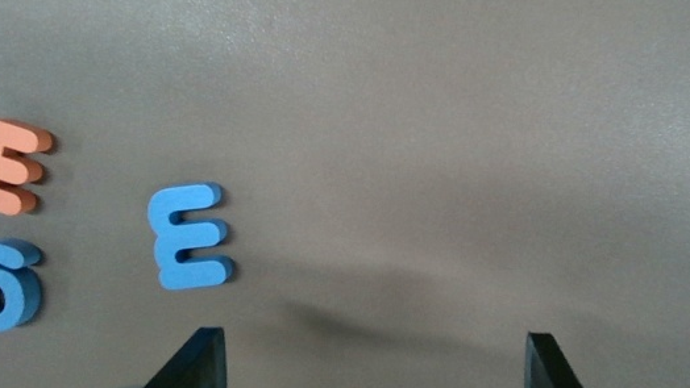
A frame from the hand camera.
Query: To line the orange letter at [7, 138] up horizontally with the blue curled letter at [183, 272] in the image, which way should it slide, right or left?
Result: right
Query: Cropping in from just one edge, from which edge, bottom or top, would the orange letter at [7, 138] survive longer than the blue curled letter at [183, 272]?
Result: bottom
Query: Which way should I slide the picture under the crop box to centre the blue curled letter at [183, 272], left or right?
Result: right
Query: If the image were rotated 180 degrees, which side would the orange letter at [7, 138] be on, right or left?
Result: right
